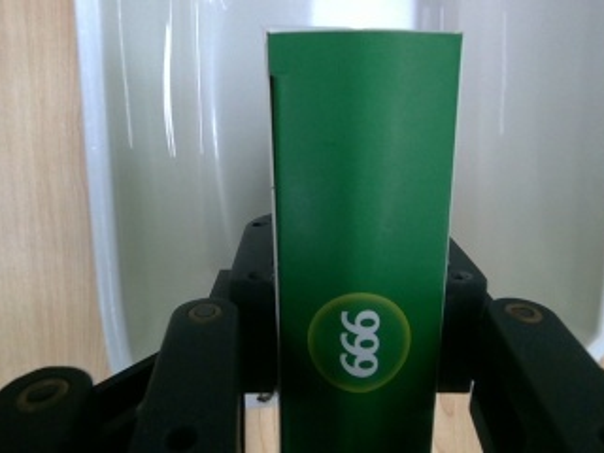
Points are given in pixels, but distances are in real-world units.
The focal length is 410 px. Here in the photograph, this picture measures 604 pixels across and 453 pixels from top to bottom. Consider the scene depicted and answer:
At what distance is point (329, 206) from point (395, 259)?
0.01 meters

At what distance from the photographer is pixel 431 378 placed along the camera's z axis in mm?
75

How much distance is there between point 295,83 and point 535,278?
263mm

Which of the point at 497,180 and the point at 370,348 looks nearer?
the point at 370,348

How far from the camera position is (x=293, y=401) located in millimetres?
77

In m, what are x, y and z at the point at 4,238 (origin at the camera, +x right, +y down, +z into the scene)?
(-0.177, 0.007, 0.244)

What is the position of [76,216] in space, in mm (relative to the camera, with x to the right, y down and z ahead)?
(-135, -6, 246)

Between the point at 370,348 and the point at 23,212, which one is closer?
the point at 370,348

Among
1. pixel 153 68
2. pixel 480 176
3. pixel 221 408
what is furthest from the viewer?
pixel 480 176

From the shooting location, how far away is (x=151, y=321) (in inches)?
10.17

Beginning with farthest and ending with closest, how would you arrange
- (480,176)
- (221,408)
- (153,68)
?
(480,176) → (153,68) → (221,408)

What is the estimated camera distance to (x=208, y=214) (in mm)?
252

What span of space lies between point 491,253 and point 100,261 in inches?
9.85

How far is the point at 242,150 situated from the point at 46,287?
0.15 metres

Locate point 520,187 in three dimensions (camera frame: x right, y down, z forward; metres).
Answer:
(0.144, -0.025, 0.268)

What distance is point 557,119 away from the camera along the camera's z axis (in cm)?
25.7

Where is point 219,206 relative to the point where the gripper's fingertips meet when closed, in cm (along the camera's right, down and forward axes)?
(-6.0, -1.9, 14.0)

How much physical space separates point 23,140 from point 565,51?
329 mm

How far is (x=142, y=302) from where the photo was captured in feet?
0.84

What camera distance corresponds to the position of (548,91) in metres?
0.26

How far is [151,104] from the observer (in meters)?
0.24

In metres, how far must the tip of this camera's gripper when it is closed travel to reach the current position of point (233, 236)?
0.15

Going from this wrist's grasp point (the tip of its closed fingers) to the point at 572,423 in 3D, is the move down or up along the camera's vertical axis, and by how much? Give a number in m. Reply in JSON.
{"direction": "down", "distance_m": 0.018}

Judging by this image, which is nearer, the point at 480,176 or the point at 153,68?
the point at 153,68

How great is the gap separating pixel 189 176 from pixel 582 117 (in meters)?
0.24

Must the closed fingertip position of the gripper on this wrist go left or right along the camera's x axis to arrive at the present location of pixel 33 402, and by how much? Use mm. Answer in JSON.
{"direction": "left", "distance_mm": 47}

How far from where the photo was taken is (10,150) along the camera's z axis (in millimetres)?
238
